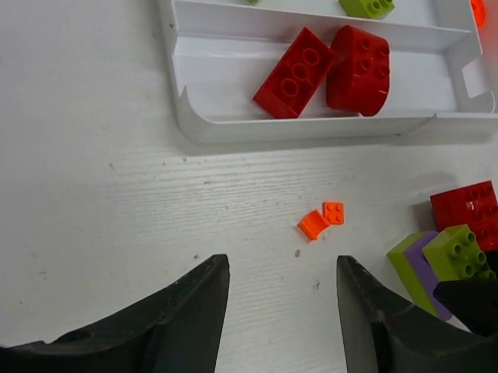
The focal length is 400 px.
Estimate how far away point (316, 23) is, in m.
0.28
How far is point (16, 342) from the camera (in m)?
0.20
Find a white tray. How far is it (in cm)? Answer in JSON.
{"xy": [225, 43], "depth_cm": 27.6}
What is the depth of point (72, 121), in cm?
22.8
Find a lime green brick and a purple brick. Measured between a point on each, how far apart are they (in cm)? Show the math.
Lime green brick: pixel (455, 257), depth: about 26.6 cm
Purple brick: pixel (415, 255), depth: about 29.0 cm
Offset across the image: about 2.1 cm
Depth offset = 29.0 - 26.6 = 2.4 cm
Total distance = sqrt(offset across the image^2 + depth offset^2) = sqrt(2.1^2 + 2.4^2) = 3.2 cm
